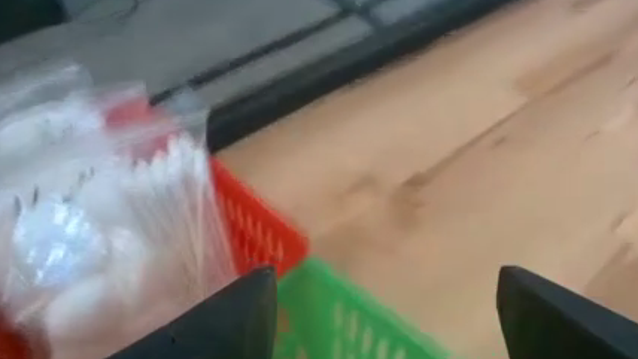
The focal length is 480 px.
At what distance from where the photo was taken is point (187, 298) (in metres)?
0.196

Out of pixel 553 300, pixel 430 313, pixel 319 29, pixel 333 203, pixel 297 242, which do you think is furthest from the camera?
pixel 319 29

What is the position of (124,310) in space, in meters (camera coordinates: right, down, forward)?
(-0.072, 0.049, 0.183)

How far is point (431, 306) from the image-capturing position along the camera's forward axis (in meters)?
0.216

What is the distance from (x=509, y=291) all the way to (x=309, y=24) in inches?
85.69

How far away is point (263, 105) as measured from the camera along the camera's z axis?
0.316 m

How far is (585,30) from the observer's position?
14.05 inches

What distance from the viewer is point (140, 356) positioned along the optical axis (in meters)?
0.064

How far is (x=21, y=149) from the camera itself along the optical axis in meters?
0.210

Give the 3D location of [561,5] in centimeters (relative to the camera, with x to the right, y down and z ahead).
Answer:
(19.9, -14.3, 38.6)

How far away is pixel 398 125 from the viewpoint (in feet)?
1.003

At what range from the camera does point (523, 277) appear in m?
0.095

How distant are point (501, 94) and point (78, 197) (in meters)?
0.255

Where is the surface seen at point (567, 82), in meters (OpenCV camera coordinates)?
(0.167, -0.065, 0.316)

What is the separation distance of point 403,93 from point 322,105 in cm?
5.5

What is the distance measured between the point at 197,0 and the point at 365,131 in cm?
238.5

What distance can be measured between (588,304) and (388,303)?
0.470 feet

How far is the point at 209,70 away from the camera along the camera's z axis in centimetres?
198.3

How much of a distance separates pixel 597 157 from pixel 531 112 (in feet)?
0.167

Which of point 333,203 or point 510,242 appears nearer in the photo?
point 510,242

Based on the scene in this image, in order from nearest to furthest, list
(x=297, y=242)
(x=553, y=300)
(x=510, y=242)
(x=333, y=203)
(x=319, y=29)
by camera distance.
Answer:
1. (x=553, y=300)
2. (x=297, y=242)
3. (x=510, y=242)
4. (x=333, y=203)
5. (x=319, y=29)

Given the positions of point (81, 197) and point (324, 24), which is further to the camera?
point (324, 24)

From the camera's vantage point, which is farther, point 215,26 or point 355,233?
point 215,26
